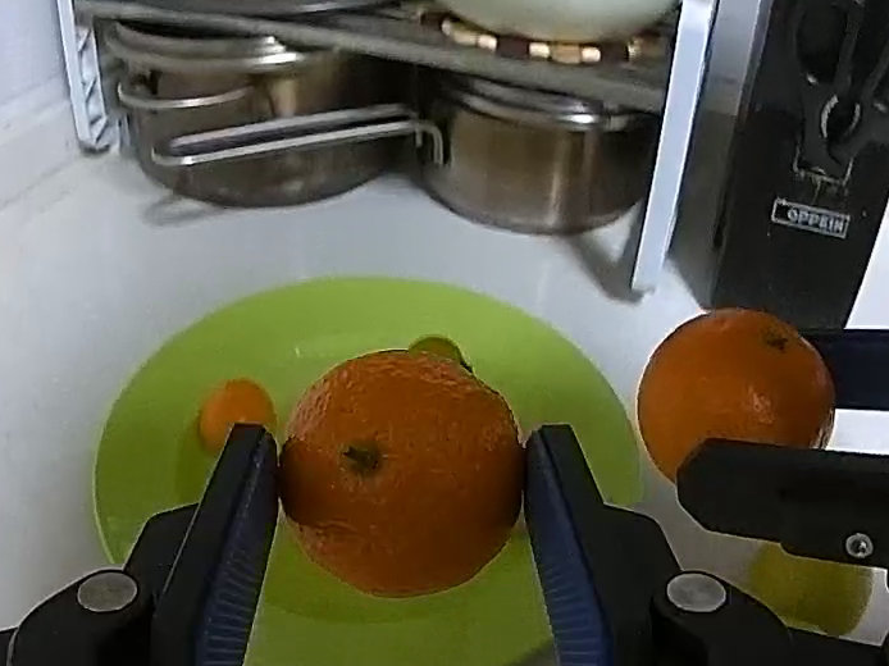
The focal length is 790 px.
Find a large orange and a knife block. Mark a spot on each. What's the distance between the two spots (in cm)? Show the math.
Large orange: at (405, 452), depth ≈ 11.2 cm
Knife block: at (846, 71), depth ≈ 30.7 cm
Gap across the image ≈ 22.7 cm
Depth gap = 30.7 - 11.2 = 19.5 cm
Distance = √(gap across the image² + depth gap²) = √(22.7² + 19.5²) = 29.9 cm
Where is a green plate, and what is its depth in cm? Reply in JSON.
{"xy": [327, 638], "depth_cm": 24.3}
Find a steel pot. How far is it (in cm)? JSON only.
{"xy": [525, 158], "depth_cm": 44.3}
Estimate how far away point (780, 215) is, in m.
0.373
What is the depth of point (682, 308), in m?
0.418
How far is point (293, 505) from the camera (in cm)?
11.7
